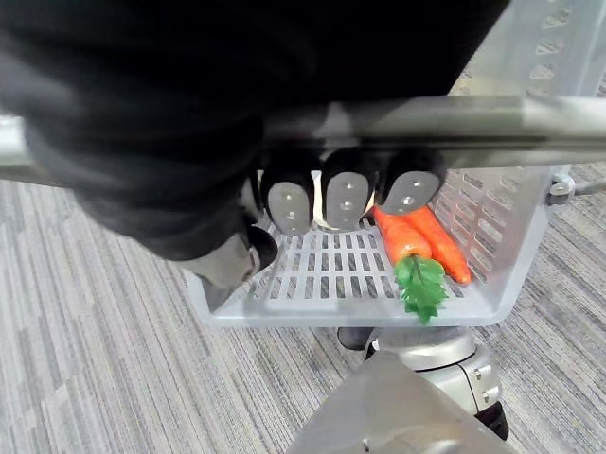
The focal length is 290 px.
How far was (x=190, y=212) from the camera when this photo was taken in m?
0.07

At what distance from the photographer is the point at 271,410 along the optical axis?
20.67 inches

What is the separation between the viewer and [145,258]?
0.72m

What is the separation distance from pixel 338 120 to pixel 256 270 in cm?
6.0

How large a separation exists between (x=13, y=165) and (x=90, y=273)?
2.570 ft

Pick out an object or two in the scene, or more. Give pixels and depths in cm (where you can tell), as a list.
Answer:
- pale slatted plastic basket (351, 311)
- grey metal handle (492, 118): 8.4 cm

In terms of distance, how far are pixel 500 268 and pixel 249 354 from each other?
476 mm

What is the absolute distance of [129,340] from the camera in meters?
0.64

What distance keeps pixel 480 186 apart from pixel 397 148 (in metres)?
0.20

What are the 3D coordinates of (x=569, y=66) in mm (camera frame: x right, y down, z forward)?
(150, -94, 152)

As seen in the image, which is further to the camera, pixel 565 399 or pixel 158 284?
pixel 158 284

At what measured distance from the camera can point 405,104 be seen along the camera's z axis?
78 mm

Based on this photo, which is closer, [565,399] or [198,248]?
[198,248]

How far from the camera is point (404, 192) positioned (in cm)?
8.9

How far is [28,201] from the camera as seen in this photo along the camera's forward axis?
0.90m

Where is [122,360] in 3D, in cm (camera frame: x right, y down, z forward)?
(-38.0, 27.1, 62.9)

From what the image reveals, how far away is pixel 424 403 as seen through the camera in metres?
0.15

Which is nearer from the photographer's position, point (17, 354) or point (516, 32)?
point (516, 32)
